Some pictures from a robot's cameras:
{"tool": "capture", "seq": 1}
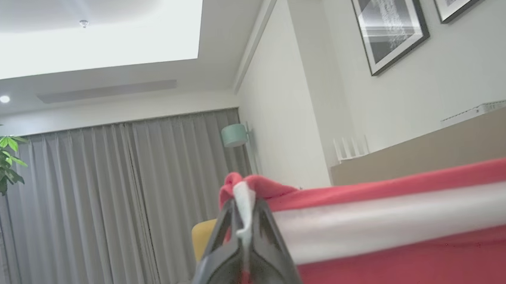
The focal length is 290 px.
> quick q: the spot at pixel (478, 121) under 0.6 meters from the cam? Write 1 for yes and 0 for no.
0
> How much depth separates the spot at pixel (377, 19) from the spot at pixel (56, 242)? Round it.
1.3 meters.
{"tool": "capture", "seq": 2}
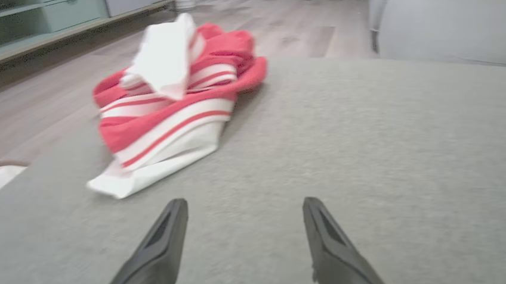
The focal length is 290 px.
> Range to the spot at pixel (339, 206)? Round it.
0.2 meters.
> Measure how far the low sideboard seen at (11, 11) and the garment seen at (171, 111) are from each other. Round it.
1.8 meters.
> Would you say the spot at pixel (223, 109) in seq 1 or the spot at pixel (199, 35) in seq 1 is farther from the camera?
The spot at pixel (223, 109) in seq 1.
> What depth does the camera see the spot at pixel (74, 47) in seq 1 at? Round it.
2.6 meters.
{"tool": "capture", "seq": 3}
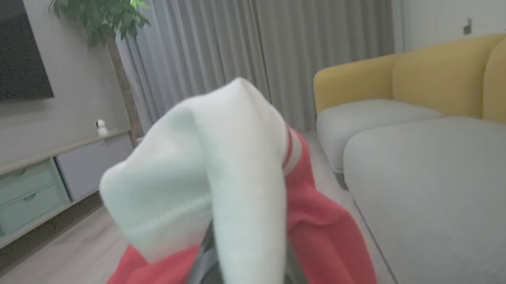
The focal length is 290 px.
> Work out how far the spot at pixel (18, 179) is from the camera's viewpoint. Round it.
1.5 meters.
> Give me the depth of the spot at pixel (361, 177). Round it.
1.1 meters.
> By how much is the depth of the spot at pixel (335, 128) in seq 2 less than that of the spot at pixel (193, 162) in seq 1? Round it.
3.4 meters.
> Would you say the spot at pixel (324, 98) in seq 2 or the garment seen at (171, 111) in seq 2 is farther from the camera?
The spot at pixel (324, 98) in seq 2.
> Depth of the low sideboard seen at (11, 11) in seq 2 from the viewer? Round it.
1.5 meters.
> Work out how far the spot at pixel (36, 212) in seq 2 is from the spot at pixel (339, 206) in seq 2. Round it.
0.2 meters.
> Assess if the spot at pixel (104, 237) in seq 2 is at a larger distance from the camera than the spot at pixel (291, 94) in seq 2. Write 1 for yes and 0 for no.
0
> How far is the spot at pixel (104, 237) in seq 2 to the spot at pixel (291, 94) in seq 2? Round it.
0.2 meters.
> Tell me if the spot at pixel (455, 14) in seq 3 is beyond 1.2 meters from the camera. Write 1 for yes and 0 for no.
1
